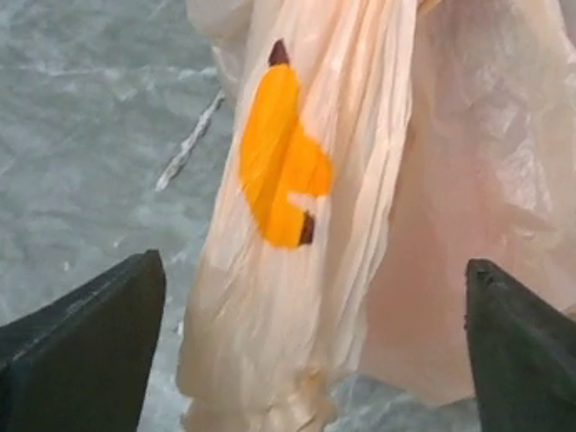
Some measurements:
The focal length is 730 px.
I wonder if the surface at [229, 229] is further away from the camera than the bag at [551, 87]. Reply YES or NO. NO
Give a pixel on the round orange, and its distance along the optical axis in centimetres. There isn't a round orange in this view.
